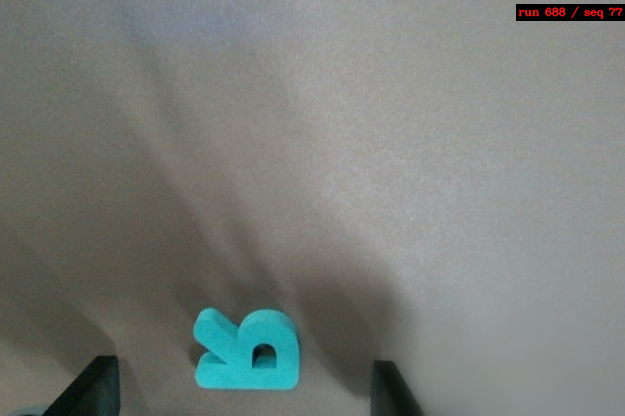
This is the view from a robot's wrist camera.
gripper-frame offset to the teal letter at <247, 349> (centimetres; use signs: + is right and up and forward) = 0.2, 2.2, -2.3
